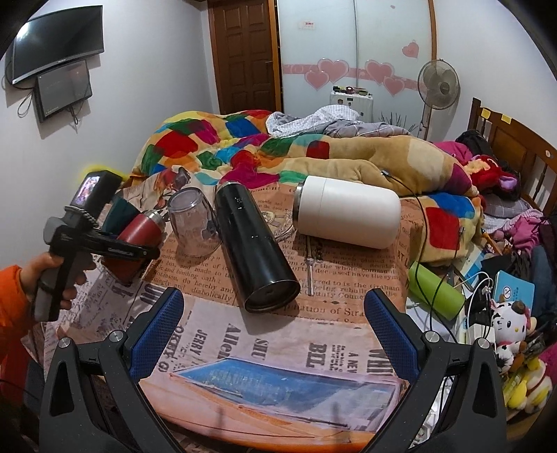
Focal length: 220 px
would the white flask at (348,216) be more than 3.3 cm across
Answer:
yes
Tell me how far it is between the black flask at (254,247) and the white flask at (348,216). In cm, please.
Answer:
roughly 11.7 cm
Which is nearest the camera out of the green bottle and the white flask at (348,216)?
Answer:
I'd say the white flask.
